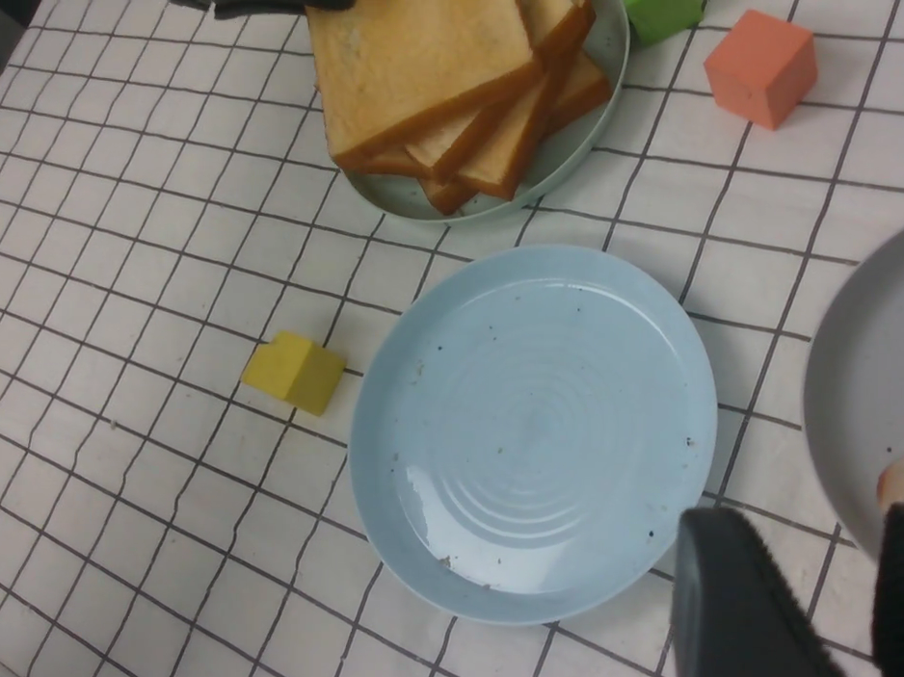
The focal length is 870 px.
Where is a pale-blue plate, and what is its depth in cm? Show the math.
Pixel: (536, 412)
Opposite edges: (435, 604), (630, 265)
Size in the image = √((630 − 435)² + (604 − 265)²) = 391 px
Real size ≈ 18.5 cm
Distance from the camera = focal length × real size ÷ size in the image = 870 × 18.5 ÷ 391 = 41.2 cm
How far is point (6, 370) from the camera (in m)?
0.628
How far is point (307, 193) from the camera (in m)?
0.559
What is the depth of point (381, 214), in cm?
52.6
